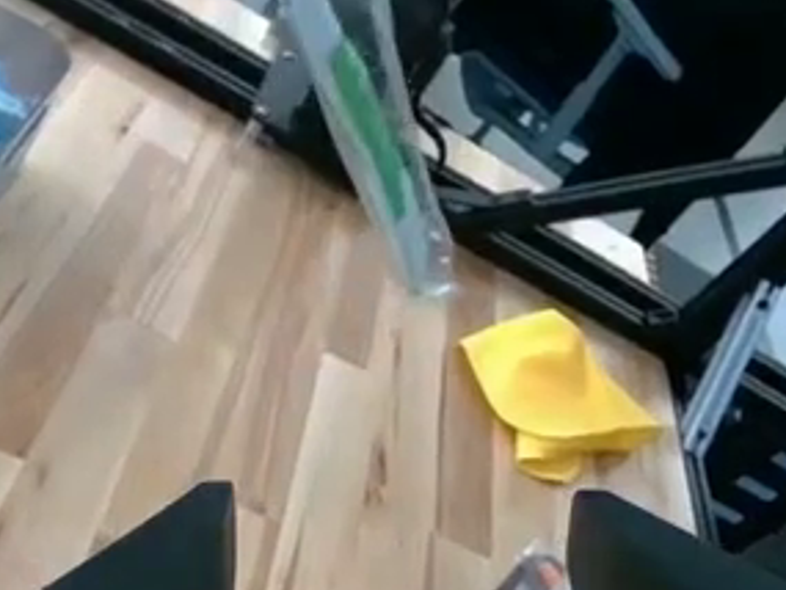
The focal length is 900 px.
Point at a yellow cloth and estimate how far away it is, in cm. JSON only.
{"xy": [569, 409], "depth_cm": 63.4}
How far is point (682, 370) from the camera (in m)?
0.795
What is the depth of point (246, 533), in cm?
46.1
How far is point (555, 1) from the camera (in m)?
2.045
